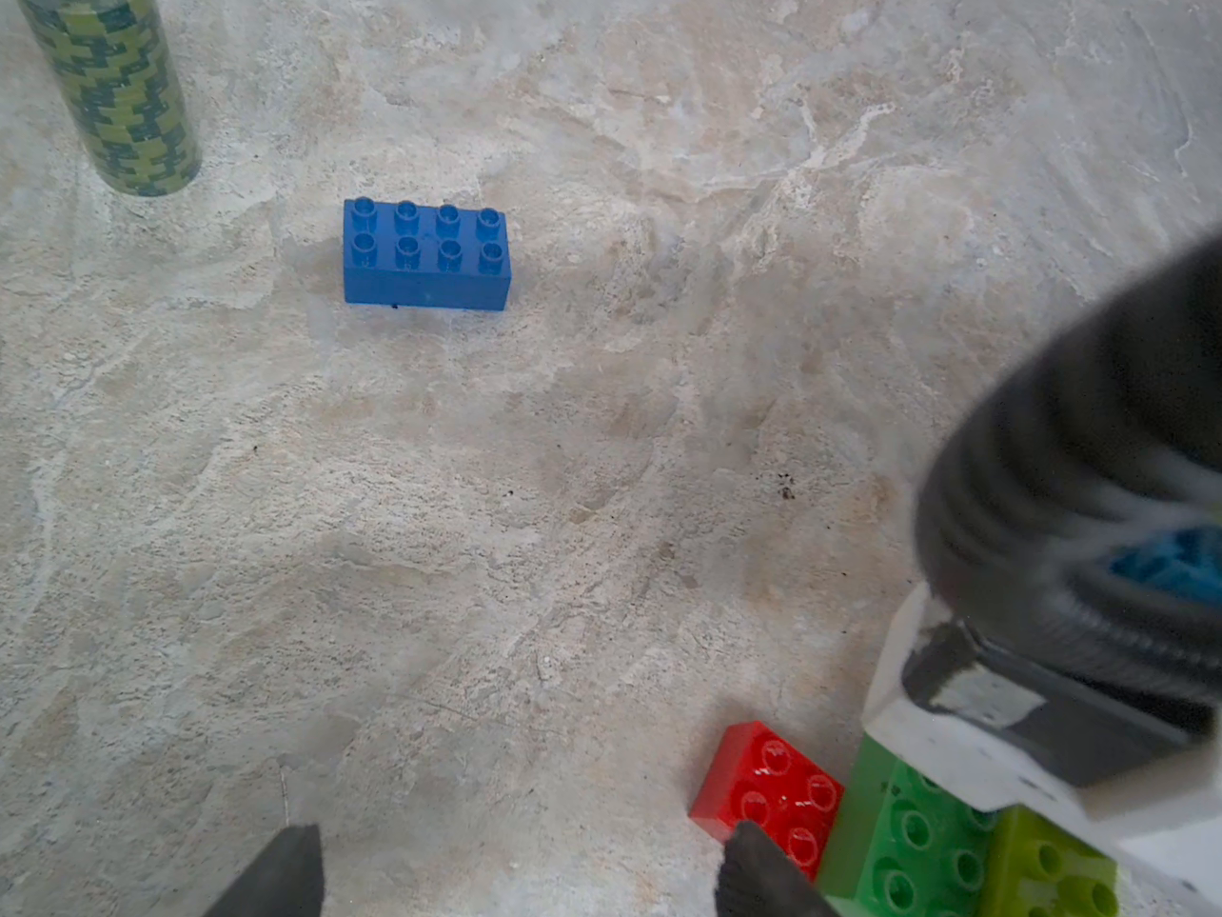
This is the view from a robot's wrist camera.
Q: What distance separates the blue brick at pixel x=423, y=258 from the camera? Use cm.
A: It's roughly 23.6 centimetres from the lens.
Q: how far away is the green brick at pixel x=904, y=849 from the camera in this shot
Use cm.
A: 15.9 centimetres or so.
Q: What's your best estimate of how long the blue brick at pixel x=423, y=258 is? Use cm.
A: around 6.0 centimetres
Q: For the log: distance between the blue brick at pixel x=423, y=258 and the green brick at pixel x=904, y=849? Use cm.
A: Close to 22.4 centimetres.
